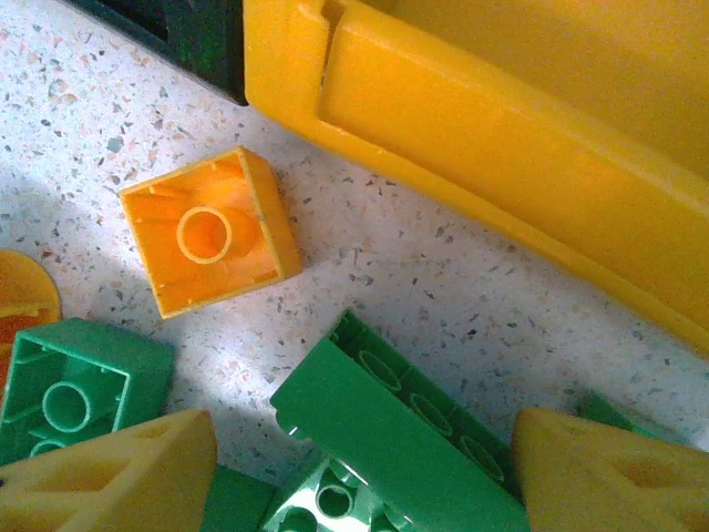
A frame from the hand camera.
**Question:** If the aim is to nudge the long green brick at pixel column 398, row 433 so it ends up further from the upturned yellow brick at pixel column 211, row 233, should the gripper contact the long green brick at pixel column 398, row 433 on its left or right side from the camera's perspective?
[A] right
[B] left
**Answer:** B

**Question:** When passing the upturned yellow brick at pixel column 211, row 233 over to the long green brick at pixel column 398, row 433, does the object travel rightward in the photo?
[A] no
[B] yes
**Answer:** B

